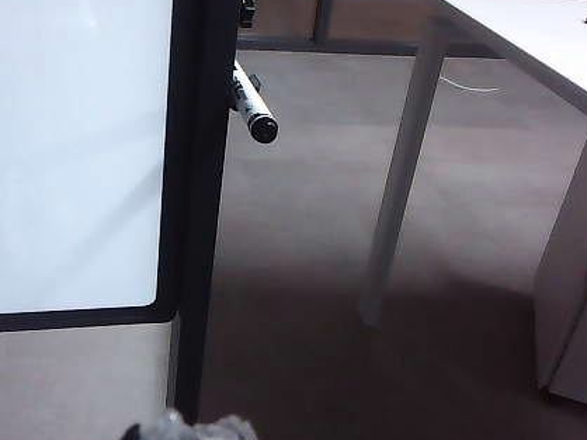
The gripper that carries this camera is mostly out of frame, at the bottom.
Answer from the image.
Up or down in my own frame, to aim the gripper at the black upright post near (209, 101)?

You'd move down.

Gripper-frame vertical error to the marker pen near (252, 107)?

Move the gripper 7 cm down.

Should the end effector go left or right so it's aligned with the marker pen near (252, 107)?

That's right.

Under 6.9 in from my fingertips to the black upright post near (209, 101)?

no

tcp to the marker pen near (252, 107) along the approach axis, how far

Estimated 26 cm.

